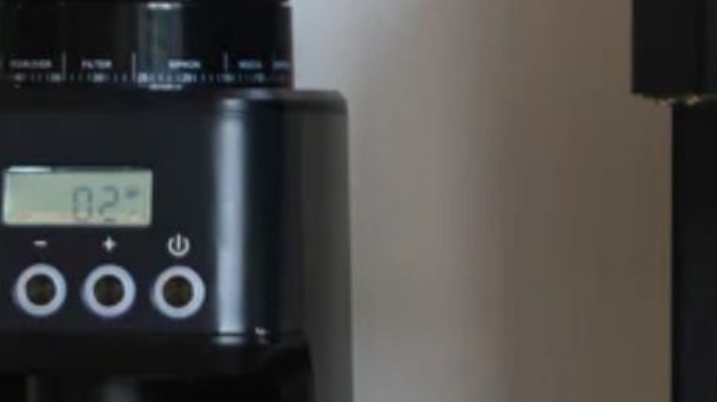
distance from camera to the lcd display at pixel (77, 197) (feet) ... 4.2
